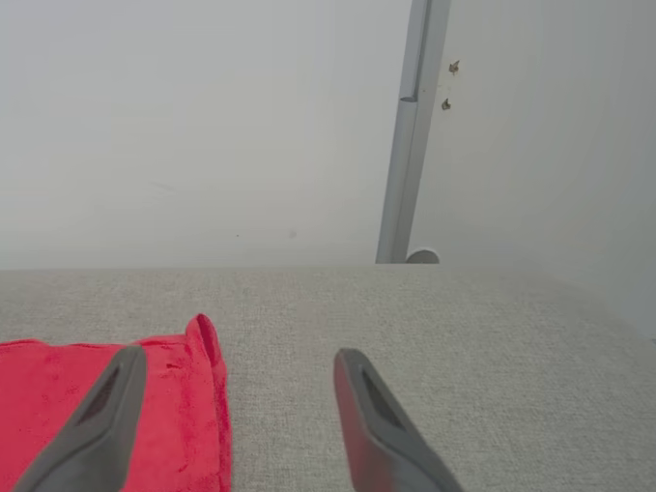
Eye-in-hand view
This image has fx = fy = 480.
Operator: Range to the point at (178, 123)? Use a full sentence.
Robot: The distance between the camera and the point at (178, 123) comes out to 48.6 cm.
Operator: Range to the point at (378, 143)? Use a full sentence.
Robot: The distance between the camera and the point at (378, 143) comes out to 53.8 cm.
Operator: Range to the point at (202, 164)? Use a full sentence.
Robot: The distance between the camera and the point at (202, 164) comes out to 51.0 cm.
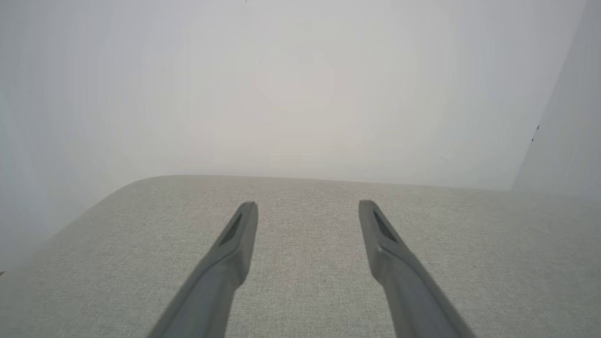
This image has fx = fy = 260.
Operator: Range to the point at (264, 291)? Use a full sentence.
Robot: The distance between the camera and the point at (264, 291) comes out to 26.4 cm.
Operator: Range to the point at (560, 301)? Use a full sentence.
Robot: The distance between the camera and the point at (560, 301) comes out to 24.6 cm.
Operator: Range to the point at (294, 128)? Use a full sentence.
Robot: The distance between the camera and the point at (294, 128) comes out to 63.8 cm.
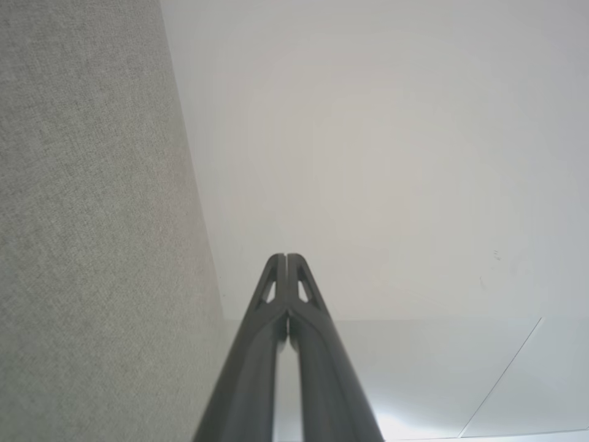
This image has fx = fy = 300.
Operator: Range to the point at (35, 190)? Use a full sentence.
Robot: The distance between the camera and the point at (35, 190) comes out to 15.5 cm.
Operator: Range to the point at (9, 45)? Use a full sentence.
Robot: The distance between the camera and the point at (9, 45) comes out to 13.7 cm.
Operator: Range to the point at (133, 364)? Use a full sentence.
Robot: The distance between the camera and the point at (133, 364) comes out to 24.1 cm.
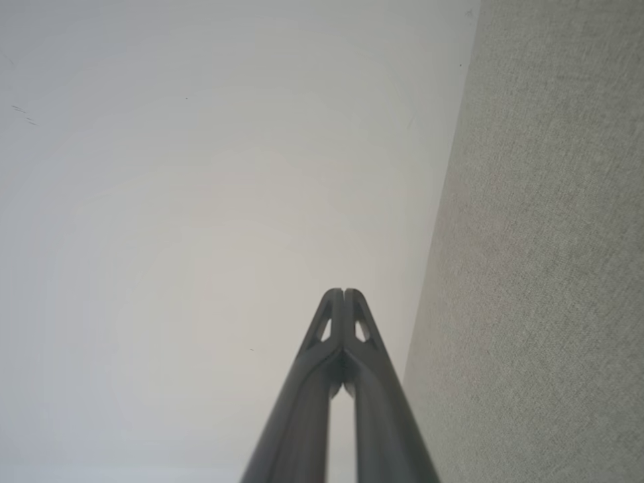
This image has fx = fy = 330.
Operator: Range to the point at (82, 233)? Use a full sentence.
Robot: The distance between the camera and the point at (82, 233) comes out to 55.4 cm.
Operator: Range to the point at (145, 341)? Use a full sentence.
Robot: The distance between the camera and the point at (145, 341) comes out to 64.8 cm.
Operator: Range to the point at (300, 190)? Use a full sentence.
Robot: The distance between the camera and the point at (300, 190) comes out to 53.6 cm.
